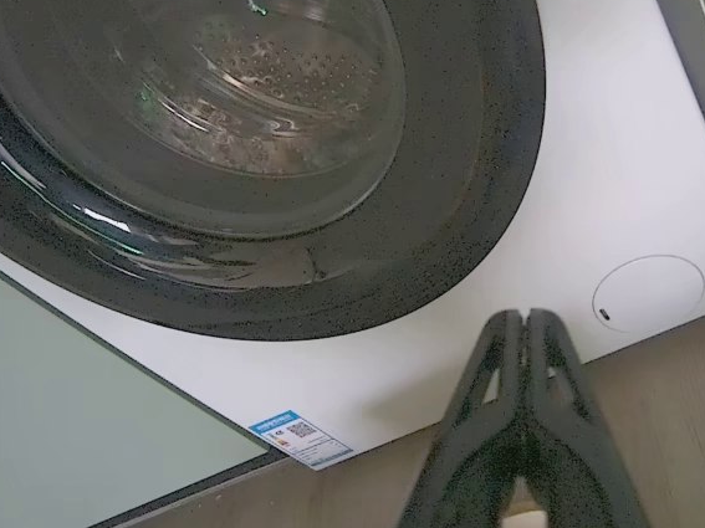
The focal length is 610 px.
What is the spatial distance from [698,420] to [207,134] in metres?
0.51

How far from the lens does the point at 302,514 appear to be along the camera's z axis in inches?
33.37

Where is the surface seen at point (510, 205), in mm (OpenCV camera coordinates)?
(118, -44, 457)

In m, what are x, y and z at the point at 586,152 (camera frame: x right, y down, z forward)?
(0.184, -0.090, 0.464)

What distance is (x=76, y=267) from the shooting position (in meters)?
0.59

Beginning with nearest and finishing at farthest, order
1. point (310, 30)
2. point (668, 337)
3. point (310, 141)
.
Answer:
1. point (310, 30)
2. point (310, 141)
3. point (668, 337)

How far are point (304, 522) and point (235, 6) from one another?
63.5 centimetres

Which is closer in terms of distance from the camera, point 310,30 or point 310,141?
point 310,30

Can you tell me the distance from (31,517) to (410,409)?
0.62 metres

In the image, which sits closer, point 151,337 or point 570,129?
point 570,129

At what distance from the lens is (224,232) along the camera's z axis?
57.3 centimetres

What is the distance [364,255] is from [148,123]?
0.20 metres

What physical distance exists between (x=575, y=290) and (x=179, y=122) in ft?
1.22

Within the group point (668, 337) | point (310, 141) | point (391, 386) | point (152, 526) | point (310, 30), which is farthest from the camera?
point (152, 526)

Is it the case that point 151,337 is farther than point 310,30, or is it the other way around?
point 151,337

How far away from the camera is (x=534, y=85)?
391 millimetres

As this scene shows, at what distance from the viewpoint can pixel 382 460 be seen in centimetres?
80.2

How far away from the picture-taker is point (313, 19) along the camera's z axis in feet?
1.46

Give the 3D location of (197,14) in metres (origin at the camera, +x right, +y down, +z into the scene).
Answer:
(-0.107, -0.177, 0.462)

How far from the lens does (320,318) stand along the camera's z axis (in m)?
0.58

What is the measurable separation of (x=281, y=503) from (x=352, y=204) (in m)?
0.53

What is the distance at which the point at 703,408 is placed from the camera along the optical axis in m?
0.54

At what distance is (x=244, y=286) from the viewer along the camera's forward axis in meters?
0.58
